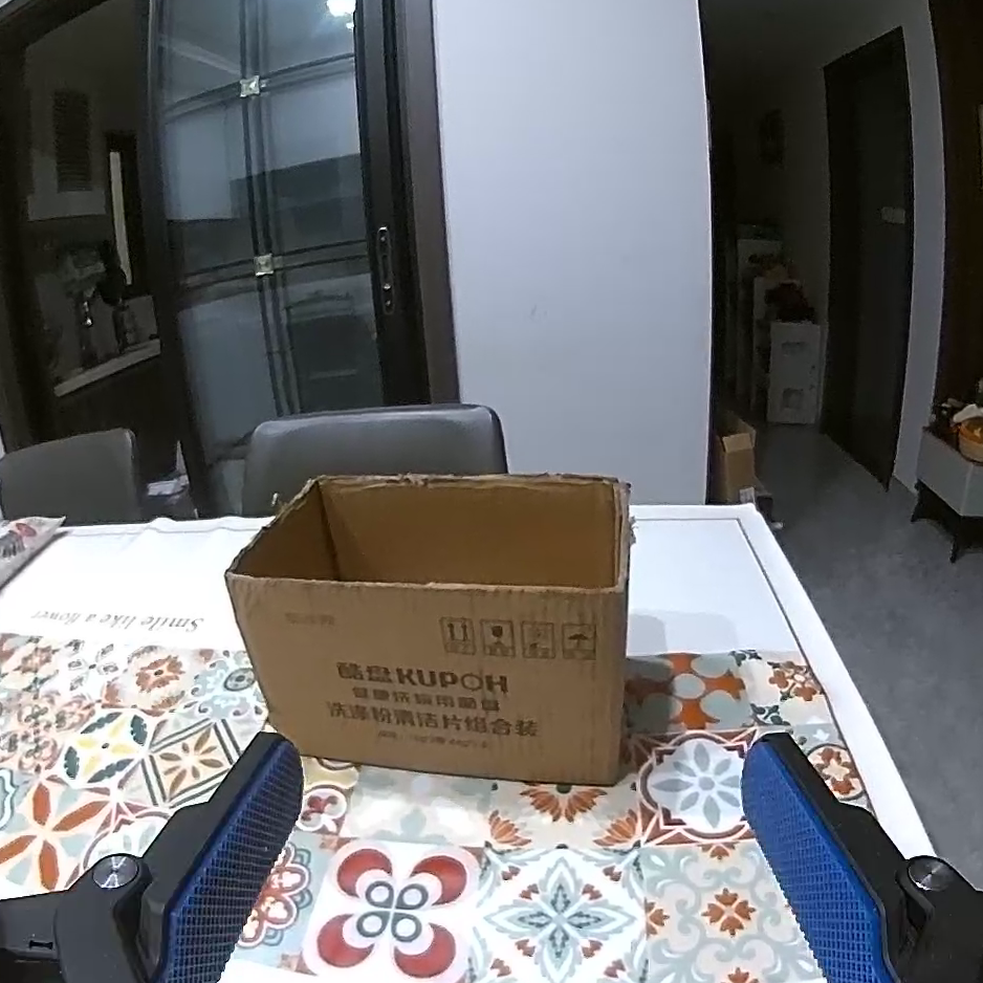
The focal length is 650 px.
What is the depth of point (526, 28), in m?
1.062
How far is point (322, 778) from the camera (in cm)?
40.5
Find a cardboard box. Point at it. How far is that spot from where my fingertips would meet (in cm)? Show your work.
Where the fingertips would meet: pixel (527, 735), depth ≈ 12.9 cm
Cardboard box: pixel (416, 623), depth ≈ 34.0 cm
Ahead = object depth − fingertip depth = 34.0 − 12.9 = 21.1 cm
Right of the fingertips ≈ -5.7 cm
Down from the fingertips ≈ -0.2 cm
Distance = √(ahead² + right² + down²) = √(21.1² + (-5.7)² + (-0.2)²) = 21.9 cm
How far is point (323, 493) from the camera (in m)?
0.474
